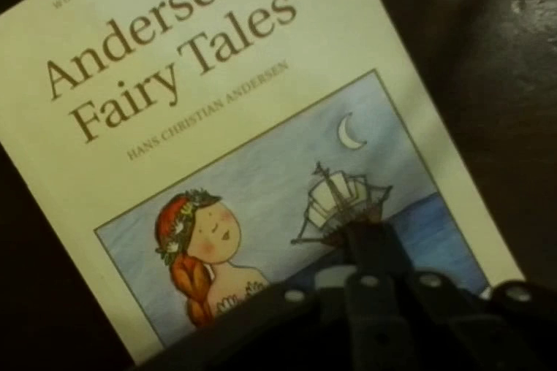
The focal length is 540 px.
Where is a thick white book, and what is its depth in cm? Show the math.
Pixel: (196, 88)
Edges: (61, 240), (409, 61)
Size in pixels = sqrt((409 - 61)**2 + (240 - 61)**2) = 391 px
True size ~ 13.6 cm
Distance from the camera = focal length * true size / size in pixels = 540 * 13.6 / 391 = 18.8 cm
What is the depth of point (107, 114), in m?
0.185
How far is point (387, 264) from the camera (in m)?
0.139
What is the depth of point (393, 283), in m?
0.123
